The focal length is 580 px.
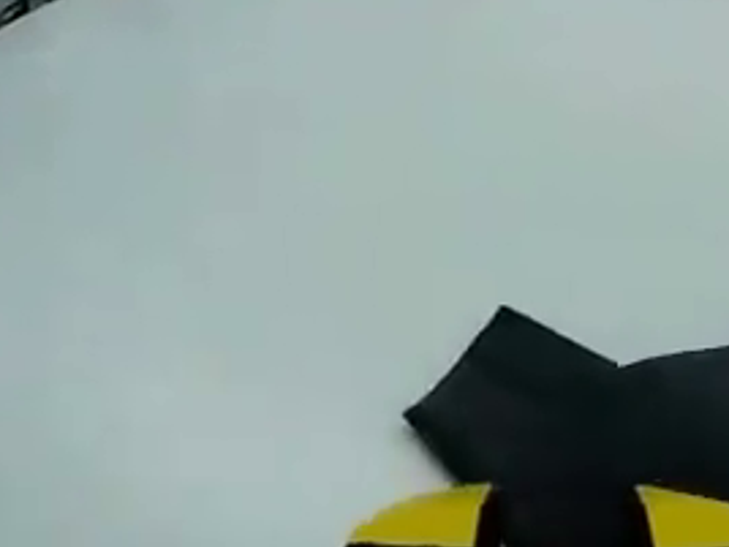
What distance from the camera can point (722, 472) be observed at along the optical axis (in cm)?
12.5

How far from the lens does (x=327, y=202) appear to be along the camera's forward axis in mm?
270

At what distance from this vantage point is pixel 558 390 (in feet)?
0.529

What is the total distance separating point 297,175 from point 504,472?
7.63 inches

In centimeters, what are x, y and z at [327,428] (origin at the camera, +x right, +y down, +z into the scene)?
(-1.3, 4.7, 17.4)

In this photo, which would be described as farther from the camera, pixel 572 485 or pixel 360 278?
pixel 360 278

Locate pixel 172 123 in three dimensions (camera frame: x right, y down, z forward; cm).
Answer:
(-14.1, -10.0, 38.2)

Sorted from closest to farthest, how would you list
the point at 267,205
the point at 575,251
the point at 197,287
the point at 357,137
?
the point at 575,251
the point at 197,287
the point at 267,205
the point at 357,137

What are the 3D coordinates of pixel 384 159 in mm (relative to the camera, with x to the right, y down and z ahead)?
(9, -58, 292)

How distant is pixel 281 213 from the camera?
270 millimetres

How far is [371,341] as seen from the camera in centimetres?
19.8

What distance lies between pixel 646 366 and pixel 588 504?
0.053 meters

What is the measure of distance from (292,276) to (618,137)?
18.3 cm

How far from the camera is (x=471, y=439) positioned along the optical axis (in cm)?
15.5

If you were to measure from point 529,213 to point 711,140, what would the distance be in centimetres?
12.7

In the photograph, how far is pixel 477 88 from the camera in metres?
0.348

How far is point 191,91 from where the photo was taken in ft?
1.406

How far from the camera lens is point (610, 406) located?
15.1 cm

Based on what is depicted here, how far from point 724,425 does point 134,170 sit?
0.336 m

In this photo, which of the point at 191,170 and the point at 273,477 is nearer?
the point at 273,477

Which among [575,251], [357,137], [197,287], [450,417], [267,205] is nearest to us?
[450,417]

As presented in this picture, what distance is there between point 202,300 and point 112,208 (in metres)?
0.118

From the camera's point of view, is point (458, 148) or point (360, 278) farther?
point (458, 148)
